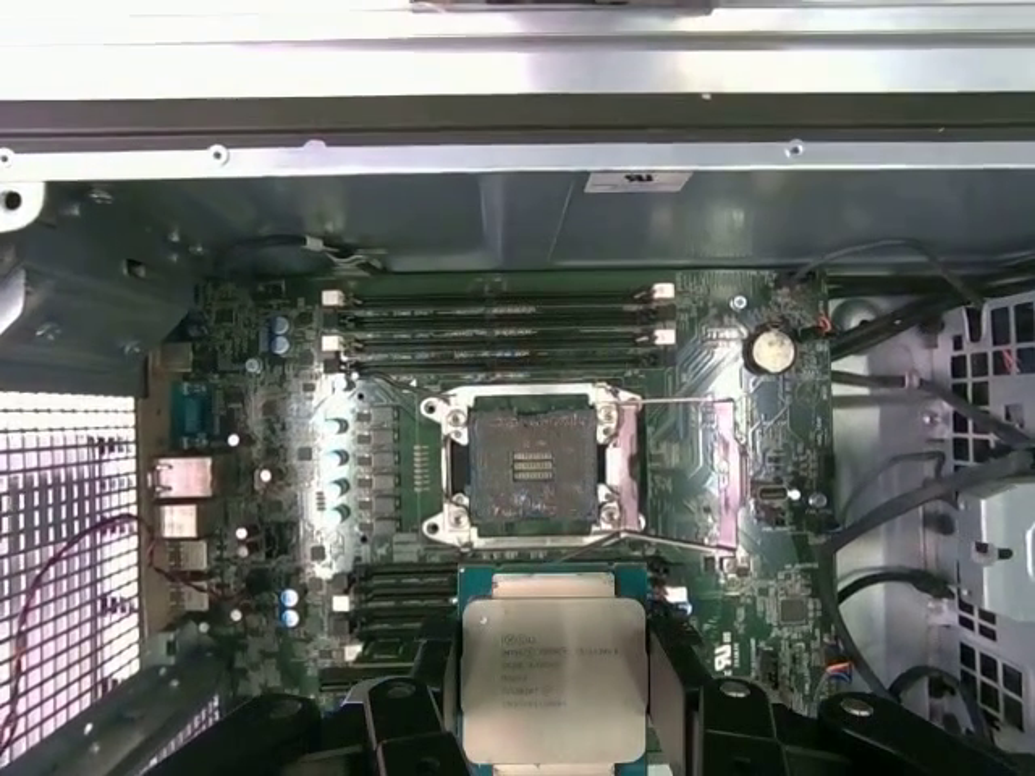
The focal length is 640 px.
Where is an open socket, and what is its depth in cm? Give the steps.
Position in the image: (532, 469)
Endpoints: (442, 468), (636, 463)
Apparent span = √((636 − 442)² + (468 − 463)²) = 194 px
Physical span ≈ 9.0 cm
Depth = focal length × physical span ÷ apparent span = 640 × 9.0 ÷ 194 = 29.7 cm
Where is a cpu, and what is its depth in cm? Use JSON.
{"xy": [553, 678], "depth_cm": 14.3}
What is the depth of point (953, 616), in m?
0.313
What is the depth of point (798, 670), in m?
0.301
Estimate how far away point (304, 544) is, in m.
0.297
